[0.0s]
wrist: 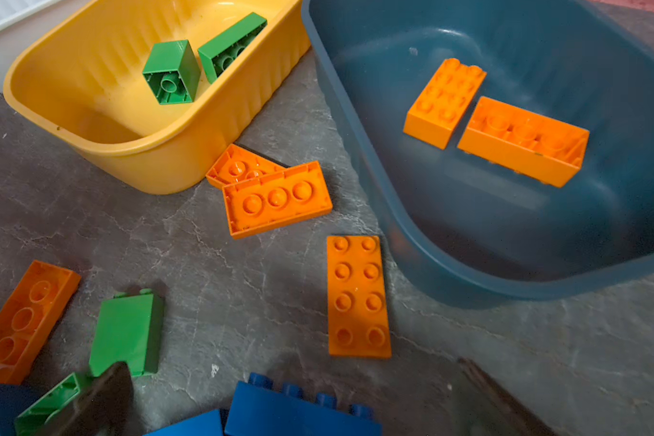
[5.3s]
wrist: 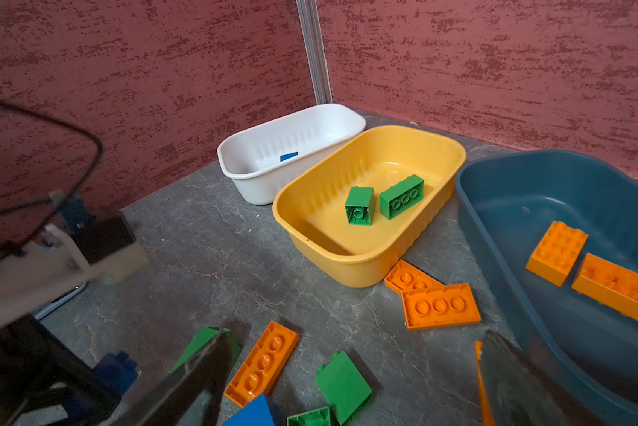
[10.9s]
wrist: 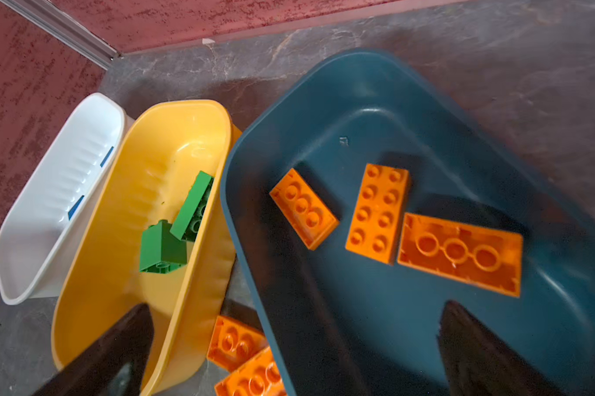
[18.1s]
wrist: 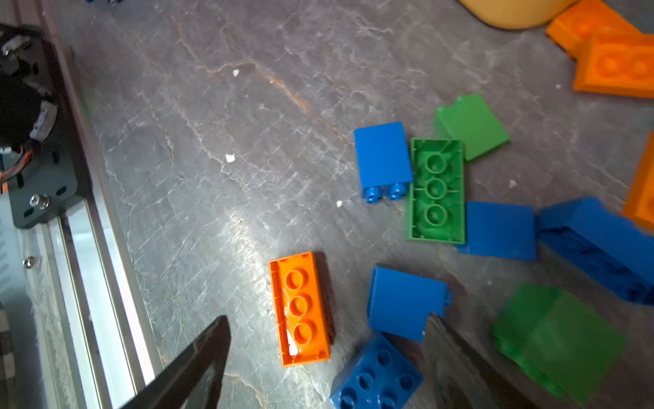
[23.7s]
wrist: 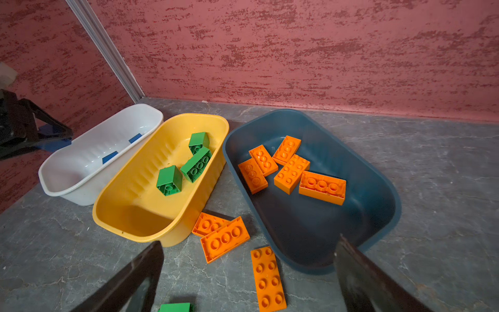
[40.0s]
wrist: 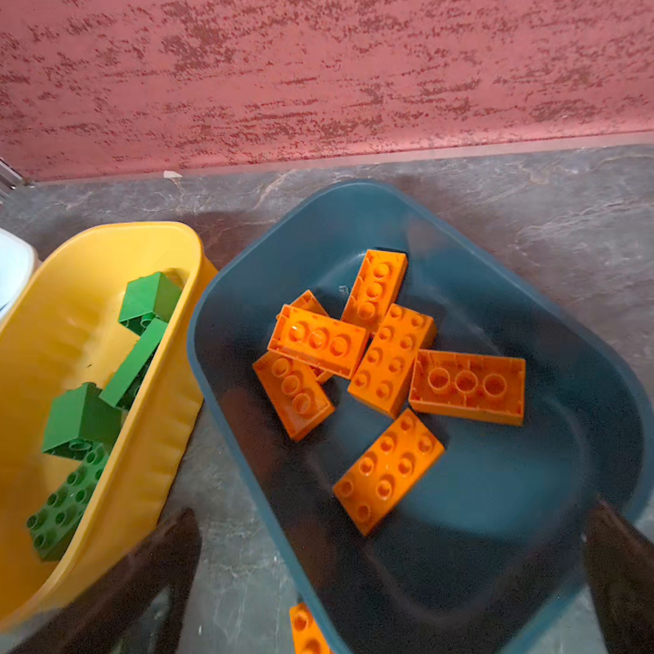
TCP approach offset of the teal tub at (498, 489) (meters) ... 0.089
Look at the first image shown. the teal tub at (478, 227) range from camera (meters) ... 0.200
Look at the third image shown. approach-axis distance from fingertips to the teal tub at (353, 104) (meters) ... 0.190
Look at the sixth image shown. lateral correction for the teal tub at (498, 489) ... right
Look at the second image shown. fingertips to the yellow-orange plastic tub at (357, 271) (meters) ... 0.150
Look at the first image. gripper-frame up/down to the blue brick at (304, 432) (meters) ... 0.054 down
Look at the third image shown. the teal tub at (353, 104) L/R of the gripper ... right
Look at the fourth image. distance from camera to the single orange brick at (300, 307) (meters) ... 0.157
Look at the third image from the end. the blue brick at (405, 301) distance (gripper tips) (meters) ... 0.058
